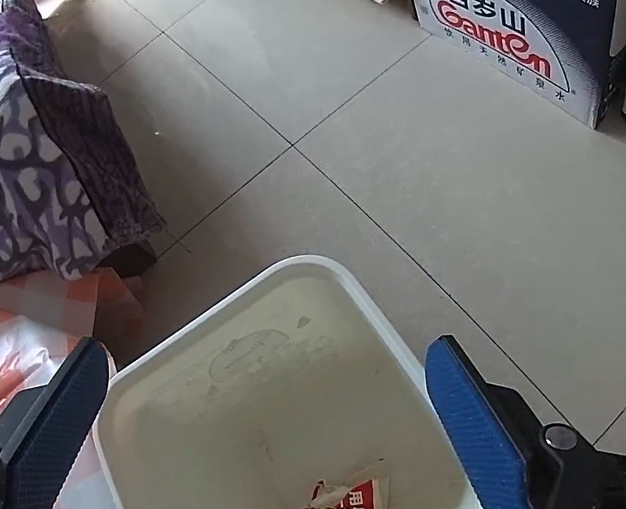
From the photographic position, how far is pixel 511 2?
50.0cm

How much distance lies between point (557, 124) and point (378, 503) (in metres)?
0.533

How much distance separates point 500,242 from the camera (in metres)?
0.541

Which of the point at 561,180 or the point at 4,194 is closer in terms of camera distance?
the point at 4,194

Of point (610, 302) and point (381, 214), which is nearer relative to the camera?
point (610, 302)

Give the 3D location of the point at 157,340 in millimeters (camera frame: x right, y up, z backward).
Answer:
(-224, -128, -643)

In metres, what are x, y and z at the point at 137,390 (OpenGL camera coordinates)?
(-0.130, -0.105, -0.323)

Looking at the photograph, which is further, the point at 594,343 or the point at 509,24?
the point at 509,24

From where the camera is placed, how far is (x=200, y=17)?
98.2cm

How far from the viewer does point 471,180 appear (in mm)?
588

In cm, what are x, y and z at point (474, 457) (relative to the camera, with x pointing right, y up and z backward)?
(3.4, -4.3, -8.7)

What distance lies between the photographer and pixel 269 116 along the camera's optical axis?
75.7cm

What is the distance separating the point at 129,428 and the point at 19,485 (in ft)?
0.964

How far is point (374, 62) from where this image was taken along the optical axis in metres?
0.729

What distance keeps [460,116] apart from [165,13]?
85.2 cm

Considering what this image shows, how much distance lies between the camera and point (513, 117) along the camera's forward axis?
1.979ft

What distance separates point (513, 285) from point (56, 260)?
529 mm

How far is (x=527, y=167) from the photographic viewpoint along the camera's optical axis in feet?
1.861

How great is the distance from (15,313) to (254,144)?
45.9 cm

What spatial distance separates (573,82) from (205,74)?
0.686m

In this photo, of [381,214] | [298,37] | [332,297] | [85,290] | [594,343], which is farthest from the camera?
[298,37]

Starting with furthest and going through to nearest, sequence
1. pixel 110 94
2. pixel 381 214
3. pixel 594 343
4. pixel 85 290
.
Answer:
pixel 110 94 → pixel 381 214 → pixel 85 290 → pixel 594 343

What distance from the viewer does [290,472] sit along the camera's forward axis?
0.461m
